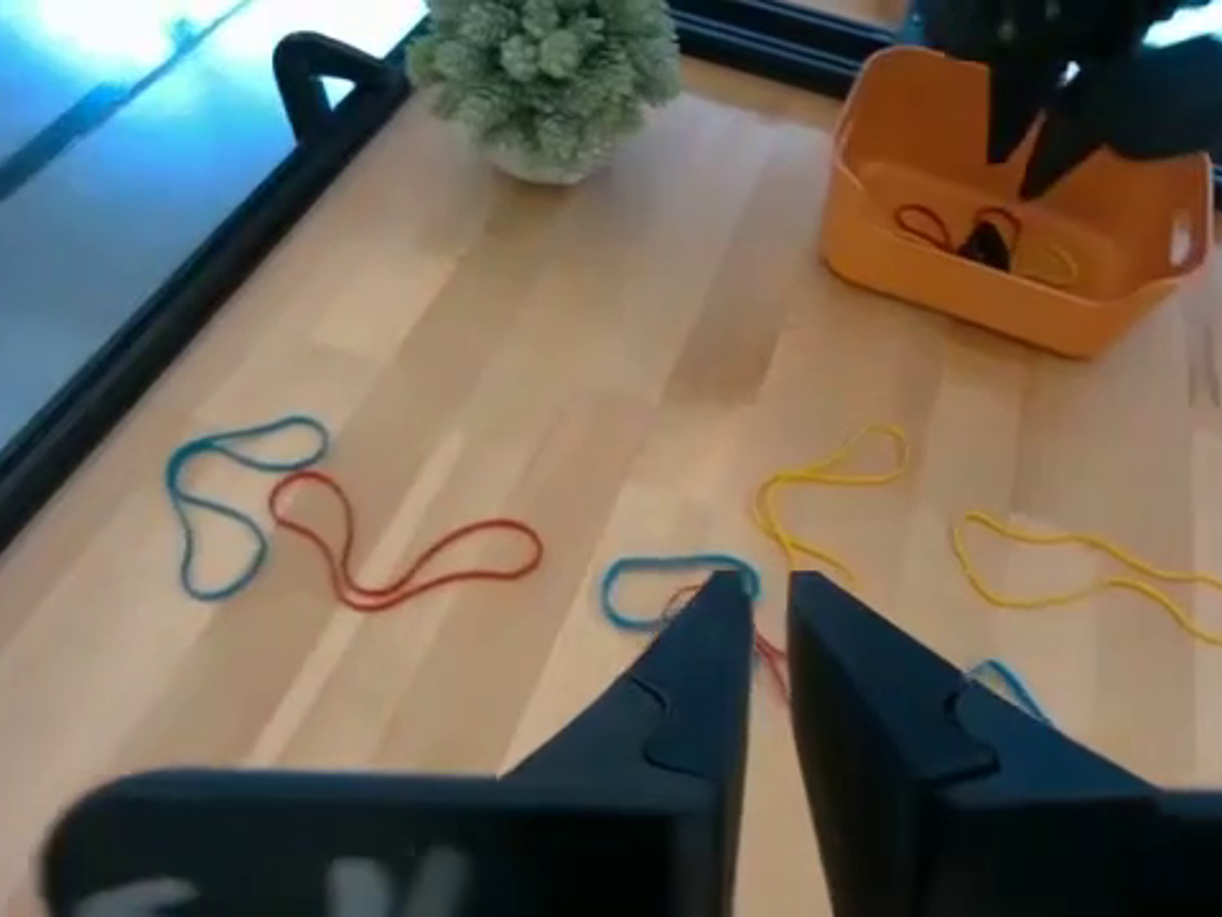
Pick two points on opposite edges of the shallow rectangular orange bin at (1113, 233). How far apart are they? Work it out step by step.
Actual size ≈ 21.6 cm
Edge pixels: (836, 146), (1195, 269)
Size in pixels = √((1195 - 836)² + (269 - 146)²) = 379 px
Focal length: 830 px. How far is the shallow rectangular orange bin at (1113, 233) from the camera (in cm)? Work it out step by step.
Depth = focal length × actual size / size in pixels = 830 × 21.6 / 379 = 47.3 cm
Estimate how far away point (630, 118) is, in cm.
45.7
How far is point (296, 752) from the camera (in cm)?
32.6
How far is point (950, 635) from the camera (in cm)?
37.9
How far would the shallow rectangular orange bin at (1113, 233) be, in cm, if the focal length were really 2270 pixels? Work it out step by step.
Depth = focal length × actual size / size in pixels = 2270 × 21.6 / 379 = 129.4 cm
